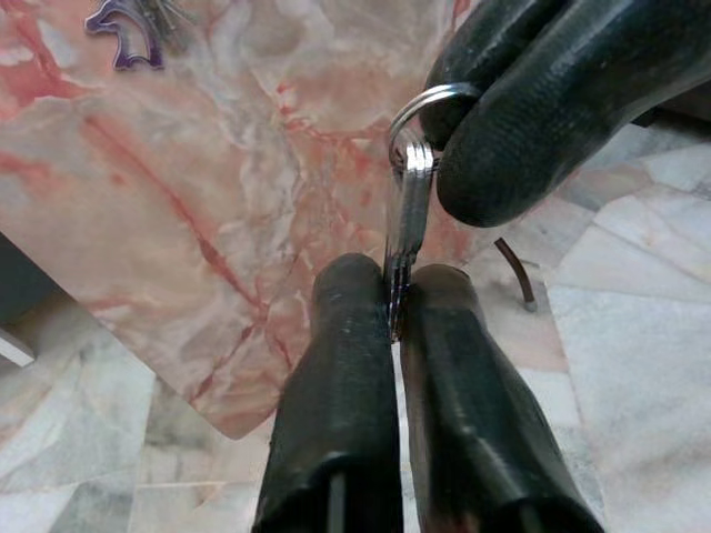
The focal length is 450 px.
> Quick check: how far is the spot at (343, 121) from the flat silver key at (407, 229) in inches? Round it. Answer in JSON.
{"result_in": 19}
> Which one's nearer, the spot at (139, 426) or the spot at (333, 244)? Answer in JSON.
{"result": "spot at (333, 244)"}
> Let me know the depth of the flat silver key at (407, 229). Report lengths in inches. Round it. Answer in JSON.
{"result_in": 3}
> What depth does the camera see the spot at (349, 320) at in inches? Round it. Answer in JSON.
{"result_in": 3}
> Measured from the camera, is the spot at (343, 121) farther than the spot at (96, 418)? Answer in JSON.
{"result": false}
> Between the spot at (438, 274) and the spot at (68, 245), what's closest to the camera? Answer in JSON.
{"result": "spot at (438, 274)"}
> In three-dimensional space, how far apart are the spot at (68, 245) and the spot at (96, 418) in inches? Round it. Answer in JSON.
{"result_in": 32}
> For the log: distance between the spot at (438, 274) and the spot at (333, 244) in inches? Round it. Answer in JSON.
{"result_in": 21}
